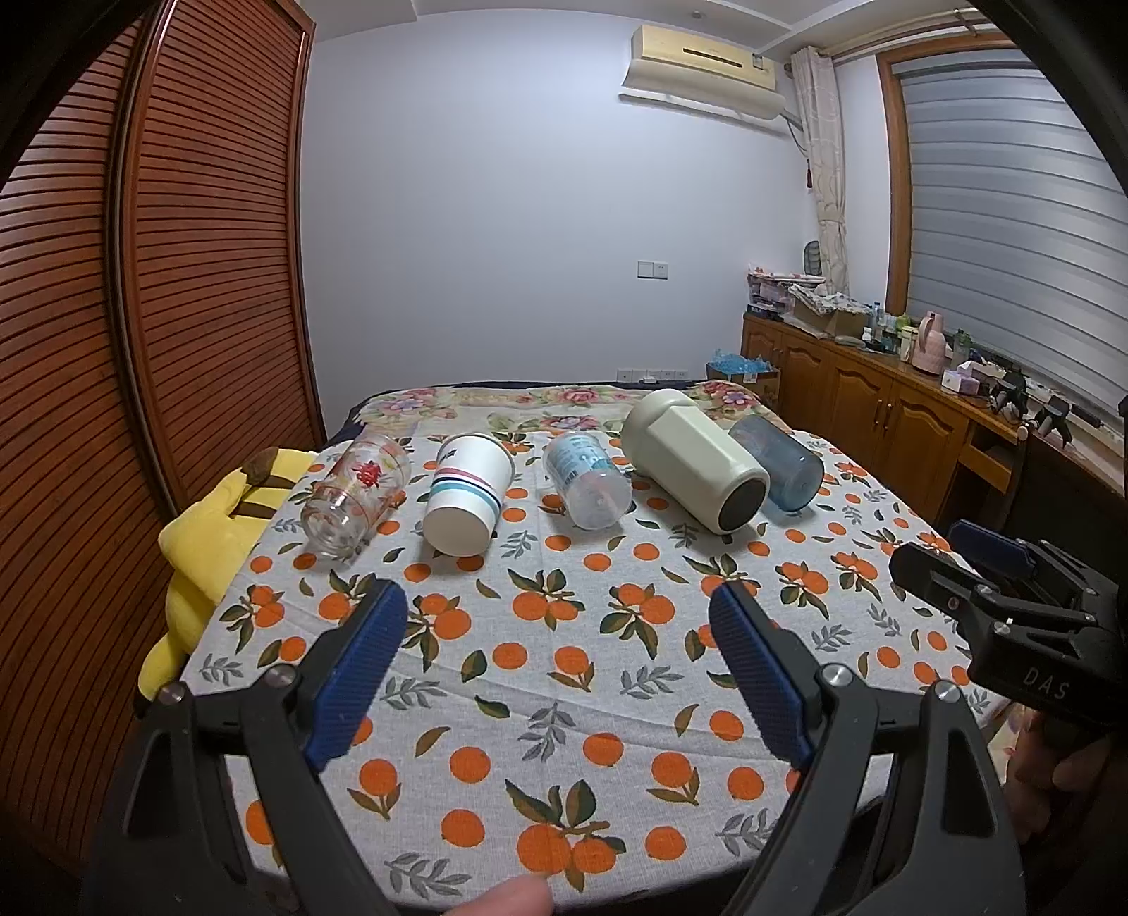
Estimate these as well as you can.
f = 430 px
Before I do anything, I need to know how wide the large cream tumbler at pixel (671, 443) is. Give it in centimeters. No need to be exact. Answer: 7
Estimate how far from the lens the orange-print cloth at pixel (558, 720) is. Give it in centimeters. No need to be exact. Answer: 20
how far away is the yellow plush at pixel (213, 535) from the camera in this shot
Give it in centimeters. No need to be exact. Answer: 41
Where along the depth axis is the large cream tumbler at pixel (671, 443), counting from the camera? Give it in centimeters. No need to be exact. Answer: 37
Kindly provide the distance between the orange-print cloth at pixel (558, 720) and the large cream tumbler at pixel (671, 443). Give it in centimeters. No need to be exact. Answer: 25
